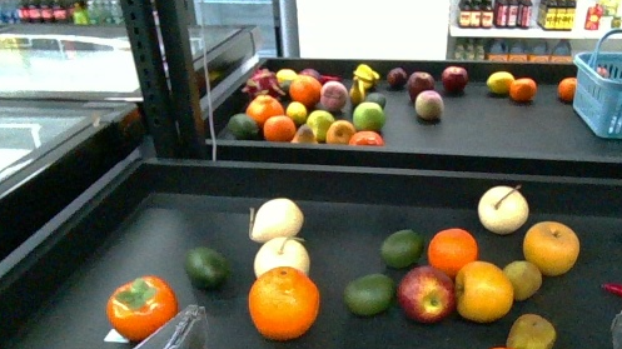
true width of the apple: 8 centimetres.
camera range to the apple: 70 centimetres.
